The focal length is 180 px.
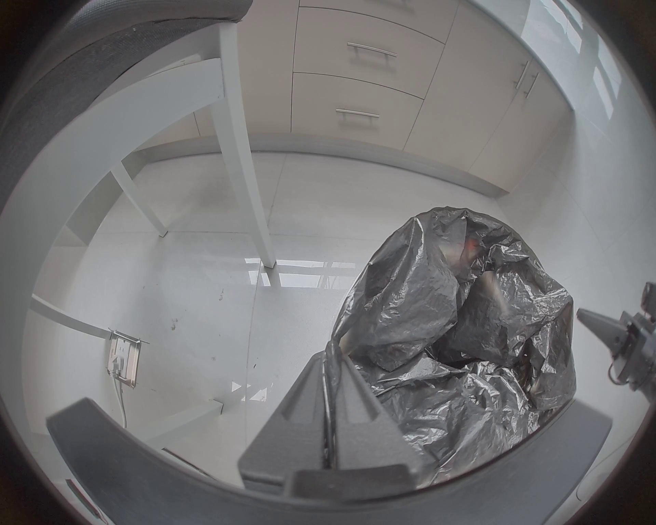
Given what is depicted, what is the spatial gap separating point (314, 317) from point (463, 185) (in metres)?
1.065

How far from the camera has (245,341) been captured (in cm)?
32.7

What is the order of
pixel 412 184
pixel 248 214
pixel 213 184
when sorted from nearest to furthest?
pixel 248 214 → pixel 213 184 → pixel 412 184

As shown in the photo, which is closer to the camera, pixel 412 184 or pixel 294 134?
pixel 294 134

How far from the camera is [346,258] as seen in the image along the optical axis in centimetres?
45.9

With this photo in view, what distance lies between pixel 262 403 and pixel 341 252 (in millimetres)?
391

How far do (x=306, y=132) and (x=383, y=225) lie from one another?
45.1 cm

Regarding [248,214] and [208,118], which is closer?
[248,214]

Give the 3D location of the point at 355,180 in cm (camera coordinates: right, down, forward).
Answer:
(11.2, -32.1, 64.4)

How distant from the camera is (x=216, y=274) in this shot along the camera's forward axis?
38.9 centimetres

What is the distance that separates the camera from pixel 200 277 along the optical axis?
1.244 feet

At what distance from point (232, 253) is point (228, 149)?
31.2cm

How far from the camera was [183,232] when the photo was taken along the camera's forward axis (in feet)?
1.420

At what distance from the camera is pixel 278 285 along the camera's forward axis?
0.399m

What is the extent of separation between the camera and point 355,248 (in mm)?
480

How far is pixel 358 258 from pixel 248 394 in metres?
0.401

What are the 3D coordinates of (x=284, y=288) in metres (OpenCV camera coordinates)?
(-0.097, 0.058, 0.398)

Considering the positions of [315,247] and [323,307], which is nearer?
[323,307]

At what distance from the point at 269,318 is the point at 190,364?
20.5 cm

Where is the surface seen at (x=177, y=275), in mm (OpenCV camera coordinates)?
(-385, 32, 370)

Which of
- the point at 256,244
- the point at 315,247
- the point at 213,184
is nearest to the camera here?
the point at 256,244

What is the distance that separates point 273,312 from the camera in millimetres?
367

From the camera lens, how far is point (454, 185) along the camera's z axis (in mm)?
788
